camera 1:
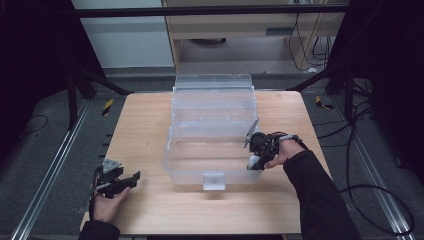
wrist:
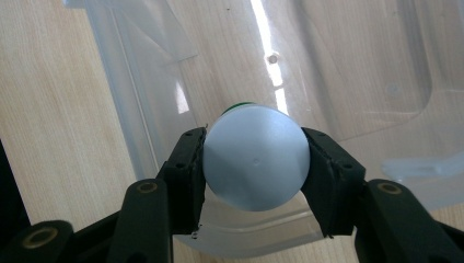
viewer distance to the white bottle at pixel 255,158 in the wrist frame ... 0.086 metres.
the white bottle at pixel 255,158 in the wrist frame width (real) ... 0.039 metres.
